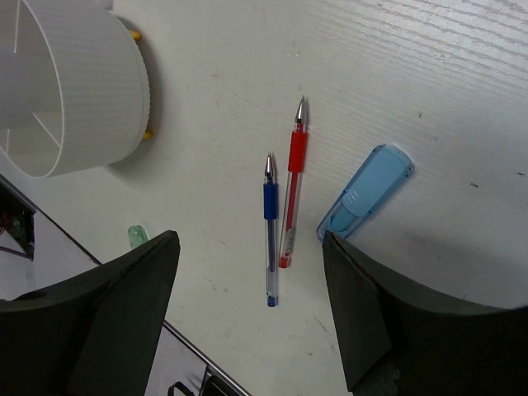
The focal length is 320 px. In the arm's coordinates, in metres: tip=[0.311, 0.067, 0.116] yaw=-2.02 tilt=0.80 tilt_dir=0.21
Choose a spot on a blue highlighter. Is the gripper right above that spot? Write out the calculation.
Blue highlighter: pixel (365, 192)
Spot straight below the gripper: (333, 191)
Gap right in the picture ≈ 0.026 m
Gap up in the picture ≈ 0.006 m
Picture right, in the arm's axes = (cos(yaw), sin(yaw)) = (cos(-2.02), sin(-2.02)) = (-0.434, -0.901)
Picture up, in the arm's axes = (-sin(yaw), cos(yaw)) = (0.901, -0.434)
Move = gap right × picture right + gap up × picture up = 0.026 × (-0.434, -0.901) + 0.006 × (0.901, -0.434) = (-0.006, -0.026) m
Target = tip + move = (0.311, 0.067) + (-0.006, -0.026) = (0.305, 0.041) m
Distance to move = √((-0.006)² + (-0.026)²) = 0.027 m
Lined up (within 0.02 m)? 0.027 ≥ 0.02, so no
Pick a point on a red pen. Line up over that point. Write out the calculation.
Red pen: pixel (293, 194)
Spot straight below the gripper: (333, 191)
Gap right in the picture ≈ -0.031 m
Gap up in the picture ≈ -0.006 m
Picture right, in the arm's axes = (cos(yaw), sin(yaw)) = (cos(-2.02), sin(-2.02)) = (-0.434, -0.901)
Picture up, in the arm's axes = (-sin(yaw), cos(yaw)) = (0.901, -0.434)
Move = gap right × picture right + gap up × picture up = -0.031 × (-0.434, -0.901) + (-0.006) × (0.901, -0.434) = (0.008, 0.031) m
Target = tip + move = (0.311, 0.067) + (0.008, 0.031) = (0.319, 0.098) m
Distance to move = √(0.008² + 0.031²) = 0.032 m
Already lined up (within 0.02 m)? 0.032 ≥ 0.02, so no
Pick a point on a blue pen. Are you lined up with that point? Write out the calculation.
Blue pen: pixel (270, 227)
Spot straight below the gripper: (333, 191)
Gap right in the picture ≈ -0.051 m
Gap up in the picture ≈ -0.037 m
Picture right, in the arm's axes = (cos(yaw), sin(yaw)) = (cos(-2.02), sin(-2.02)) = (-0.434, -0.901)
Picture up, in the arm's axes = (-sin(yaw), cos(yaw)) = (0.901, -0.434)
Move = gap right × picture right + gap up × picture up = -0.051 × (-0.434, -0.901) + (-0.037) × (0.901, -0.434) = (-0.011, 0.062) m
Target = tip + move = (0.311, 0.067) + (-0.011, 0.062) = (0.300, 0.129) m
Distance to move = √((-0.011)² + 0.062²) = 0.063 m
Lined up (within 0.02 m)? 0.063 ≥ 0.02, so no
